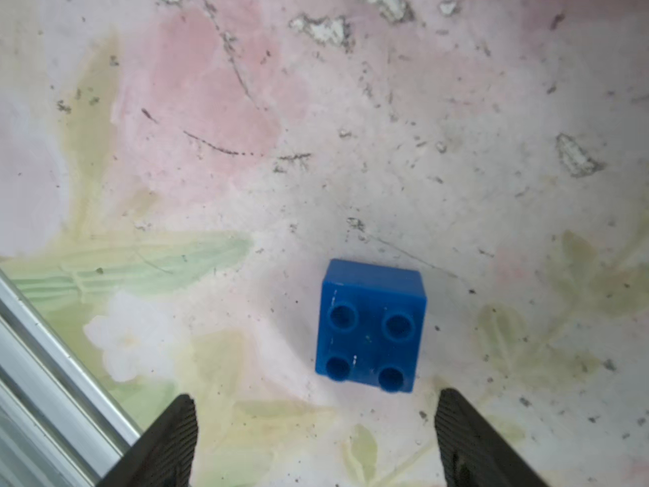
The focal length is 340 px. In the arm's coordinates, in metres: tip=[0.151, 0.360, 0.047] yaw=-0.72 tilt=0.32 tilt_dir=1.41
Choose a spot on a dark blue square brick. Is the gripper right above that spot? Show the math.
Dark blue square brick: pixel (371, 326)
Spot straight below the gripper: (321, 383)
Error right in the picture ≈ 0.014 m
Error up in the picture ≈ 0.019 m
Picture right, in the arm's axes = (cos(yaw), sin(yaw)) = (cos(-0.72), sin(-0.72)) = (0.752, -0.659)
Picture up, in the arm's axes = (-sin(yaw), cos(yaw)) = (0.659, 0.752)
Move = error right · picture right + error up · picture up = 0.014 · (0.752, -0.659) + 0.019 · (0.659, 0.752) = (0.023, 0.005) m
New position = tip + move = (0.151, 0.360) + (0.023, 0.005) = (0.174, 0.365) m
Distance to move = √(0.023² + 0.005²) = 0.024 m
Lined up (within 0.02 m)? 0.024 ≥ 0.02, so no
